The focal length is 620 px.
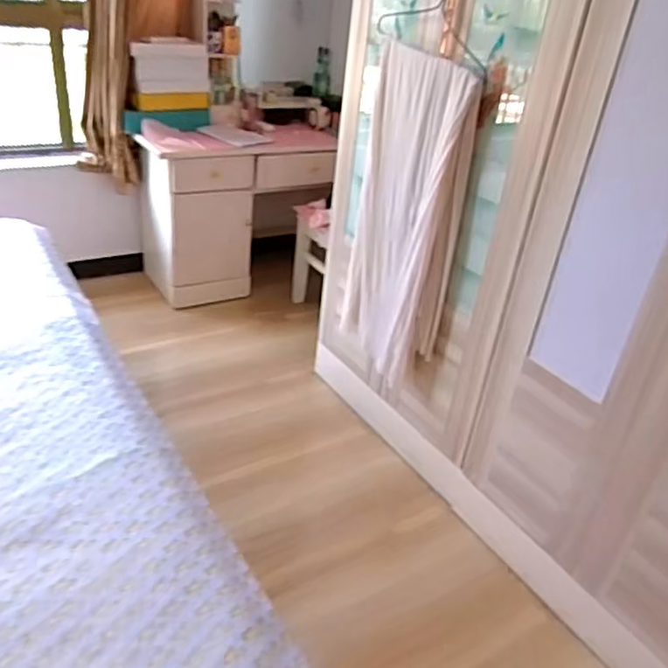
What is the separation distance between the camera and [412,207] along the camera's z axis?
1.733 meters

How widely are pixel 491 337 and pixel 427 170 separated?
47.7 centimetres

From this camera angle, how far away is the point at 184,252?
2.823 meters

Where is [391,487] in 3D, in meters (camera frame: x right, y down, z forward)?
(0.204, 0.546, 2.201)

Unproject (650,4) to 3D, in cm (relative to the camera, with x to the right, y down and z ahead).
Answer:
(57.7, -60.1, 113.0)

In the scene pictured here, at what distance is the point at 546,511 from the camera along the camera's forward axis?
1.641m

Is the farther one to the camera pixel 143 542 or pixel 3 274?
pixel 3 274

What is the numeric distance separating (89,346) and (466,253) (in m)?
0.995

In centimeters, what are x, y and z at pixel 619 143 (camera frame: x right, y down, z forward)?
(57.1, -38.0, 123.7)

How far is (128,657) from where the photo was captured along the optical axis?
2.729ft

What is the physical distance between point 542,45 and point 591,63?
0.135 metres

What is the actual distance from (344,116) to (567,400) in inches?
45.65

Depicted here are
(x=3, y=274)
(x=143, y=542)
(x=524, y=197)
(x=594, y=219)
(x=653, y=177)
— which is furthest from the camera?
(x=3, y=274)

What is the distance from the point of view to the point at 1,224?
2.153m

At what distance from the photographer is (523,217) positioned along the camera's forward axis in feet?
4.860

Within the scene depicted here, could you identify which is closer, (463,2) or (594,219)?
(594,219)

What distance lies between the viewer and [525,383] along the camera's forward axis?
1.598 meters

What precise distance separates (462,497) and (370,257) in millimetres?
800

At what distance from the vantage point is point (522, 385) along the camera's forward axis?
5.270 feet

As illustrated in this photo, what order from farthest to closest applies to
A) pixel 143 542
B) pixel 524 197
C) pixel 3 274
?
pixel 3 274, pixel 524 197, pixel 143 542

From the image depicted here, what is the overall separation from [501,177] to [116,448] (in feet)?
3.519

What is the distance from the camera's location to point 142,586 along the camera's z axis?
0.930m

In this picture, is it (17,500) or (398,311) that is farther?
(398,311)
